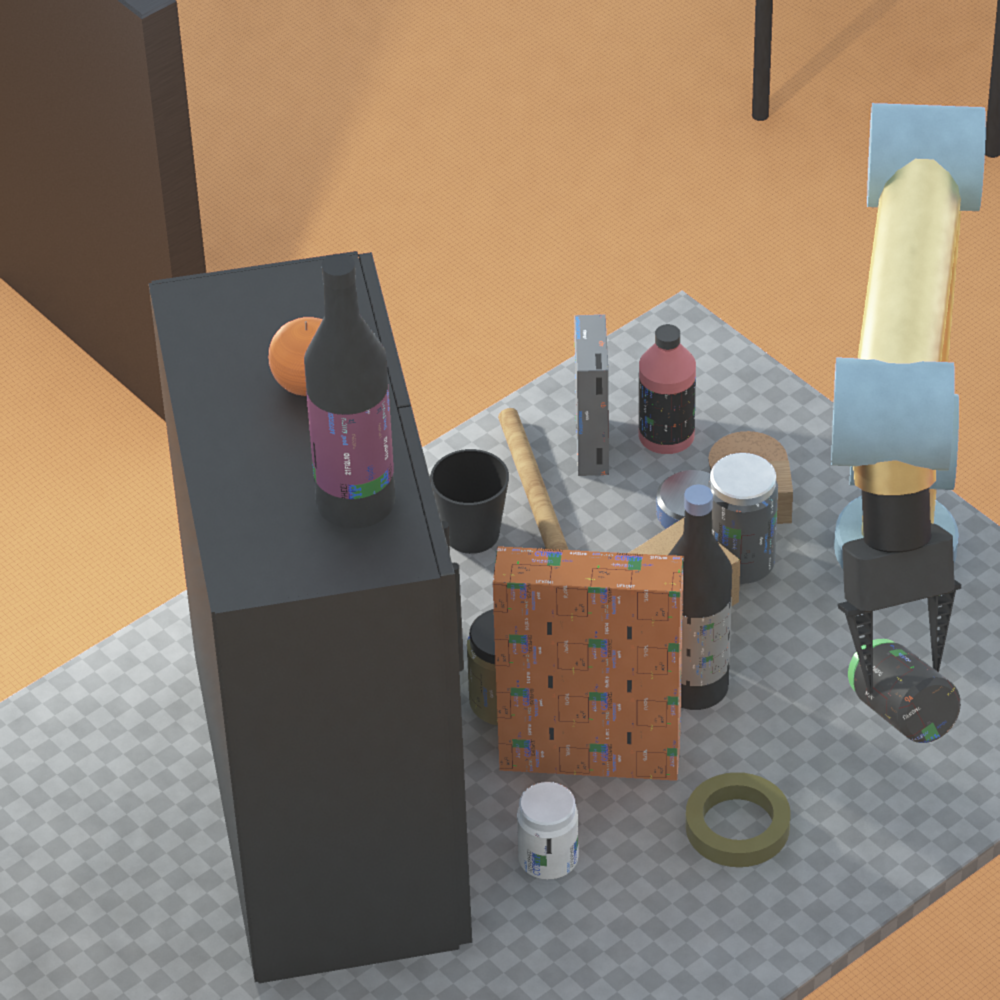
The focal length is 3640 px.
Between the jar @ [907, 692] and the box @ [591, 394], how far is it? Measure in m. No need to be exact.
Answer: The box @ [591, 394] and the jar @ [907, 692] are 0.7 meters apart.
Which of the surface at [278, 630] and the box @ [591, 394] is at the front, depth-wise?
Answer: Comparing how far the surface at [278, 630] and the box @ [591, 394] are from the camera, the nearer is the surface at [278, 630].
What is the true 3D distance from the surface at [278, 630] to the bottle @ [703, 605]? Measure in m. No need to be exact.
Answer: The straight-line distance between the surface at [278, 630] and the bottle @ [703, 605] is 0.7 meters.
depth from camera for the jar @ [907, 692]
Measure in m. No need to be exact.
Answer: From the viewpoint of this photo, the jar @ [907, 692] is 3.7 meters away.
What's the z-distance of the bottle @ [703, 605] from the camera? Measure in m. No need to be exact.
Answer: Looking through the camera, the bottle @ [703, 605] is about 3.9 meters away.
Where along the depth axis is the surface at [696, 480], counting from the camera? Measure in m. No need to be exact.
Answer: In camera coordinates, the surface at [696, 480] has a depth of 4.2 meters.
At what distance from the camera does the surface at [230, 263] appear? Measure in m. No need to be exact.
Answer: The distance from the camera to the surface at [230, 263] is 5.7 meters.
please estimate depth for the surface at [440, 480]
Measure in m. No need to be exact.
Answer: The range from the camera to the surface at [440, 480] is 4.2 meters.
